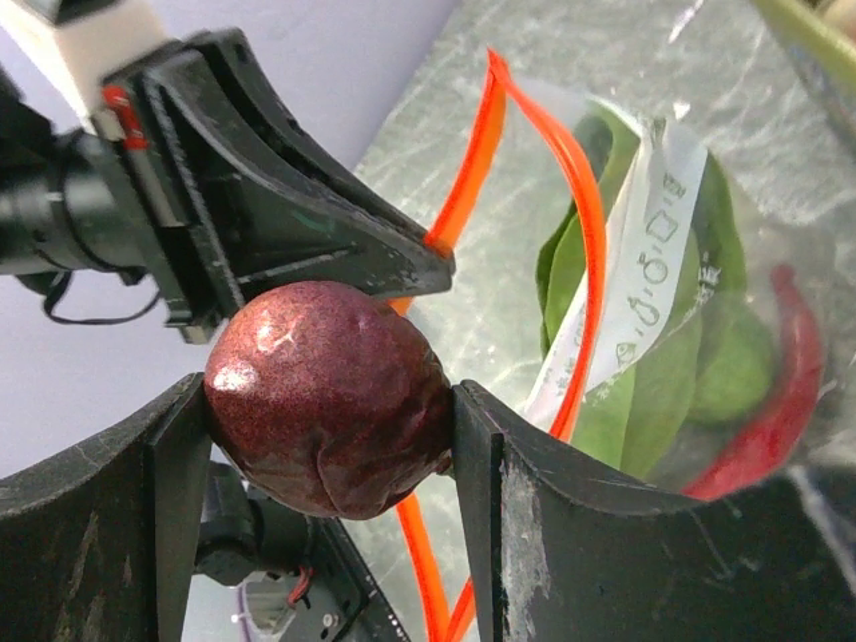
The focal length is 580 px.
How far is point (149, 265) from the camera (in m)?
0.21
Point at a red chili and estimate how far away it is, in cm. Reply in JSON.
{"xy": [803, 389], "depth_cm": 30.1}
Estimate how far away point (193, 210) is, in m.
0.20
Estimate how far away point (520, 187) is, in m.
0.50
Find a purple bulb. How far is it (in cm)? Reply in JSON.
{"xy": [331, 401], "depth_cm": 12.0}
